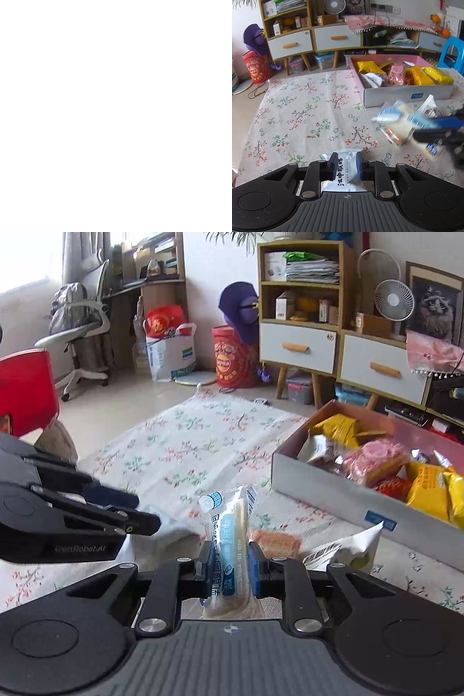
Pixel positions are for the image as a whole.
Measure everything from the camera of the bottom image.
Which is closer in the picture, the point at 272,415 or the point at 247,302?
the point at 272,415

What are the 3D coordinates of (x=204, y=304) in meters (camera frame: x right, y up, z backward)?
(-0.181, 1.074, -1.551)

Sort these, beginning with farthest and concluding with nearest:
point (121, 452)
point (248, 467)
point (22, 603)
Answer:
point (121, 452) → point (248, 467) → point (22, 603)

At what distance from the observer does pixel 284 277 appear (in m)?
0.941

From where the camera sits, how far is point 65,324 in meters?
1.459

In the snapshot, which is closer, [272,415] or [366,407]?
[272,415]

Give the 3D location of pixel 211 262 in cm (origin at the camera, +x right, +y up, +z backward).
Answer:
(-13.2, 129.8, -134.3)

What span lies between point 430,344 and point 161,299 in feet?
5.448

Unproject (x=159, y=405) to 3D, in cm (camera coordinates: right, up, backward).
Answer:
(-38.7, 32.1, -138.1)

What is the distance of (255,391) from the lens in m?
1.395

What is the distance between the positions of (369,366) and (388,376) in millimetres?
88

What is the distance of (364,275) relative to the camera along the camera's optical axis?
0.798m

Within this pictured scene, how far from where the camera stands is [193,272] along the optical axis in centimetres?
146.6

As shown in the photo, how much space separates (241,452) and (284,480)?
95 mm

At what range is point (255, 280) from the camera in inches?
49.00

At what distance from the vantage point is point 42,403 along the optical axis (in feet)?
1.412

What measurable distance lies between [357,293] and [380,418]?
914mm

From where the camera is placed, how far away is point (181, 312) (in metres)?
1.494

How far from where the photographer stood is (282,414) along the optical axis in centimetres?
44.7

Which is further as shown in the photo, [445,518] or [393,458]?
[393,458]

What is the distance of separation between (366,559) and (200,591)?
0.133 metres

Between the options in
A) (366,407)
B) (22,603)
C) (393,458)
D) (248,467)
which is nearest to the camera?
(22,603)

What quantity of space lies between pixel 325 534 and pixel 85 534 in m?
0.208
